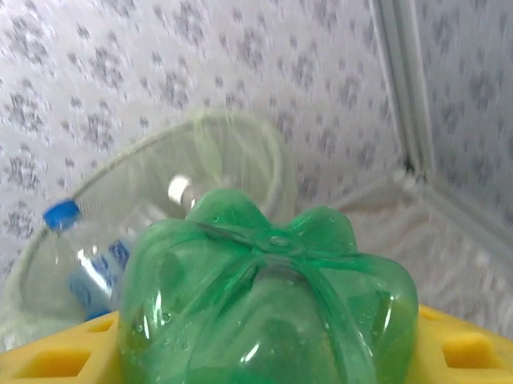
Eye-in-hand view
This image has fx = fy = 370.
Query: If the blue cap at (62, 214) were moved to exactly where the green plastic bottle at (248, 314) is, would it look bigger in the photo?
Result: yes
Query: Which word wrongly describes where the green plastic bottle at (248, 314) is relative to the blue cap at (62, 214), right or left?
Result: left
Query: To line the blue cap at (62, 214) up horizontally with the green plastic bottle at (248, 314) in the image, which way should it not slide, right or left?
Result: left
